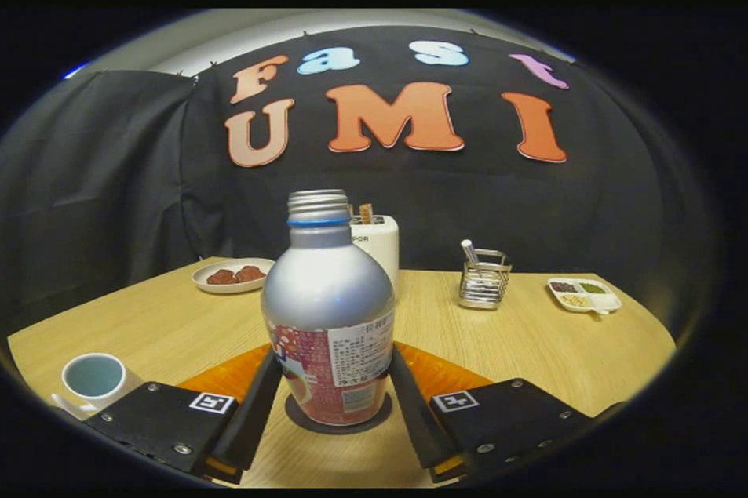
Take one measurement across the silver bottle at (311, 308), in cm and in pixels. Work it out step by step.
Physical span ≈ 5.3 cm
Edge pixels: (262, 308), (395, 308)
Span in pixels = 395 - 262 = 133 px
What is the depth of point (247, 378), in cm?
10.1
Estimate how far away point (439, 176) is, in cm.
52.8
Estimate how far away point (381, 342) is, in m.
0.11
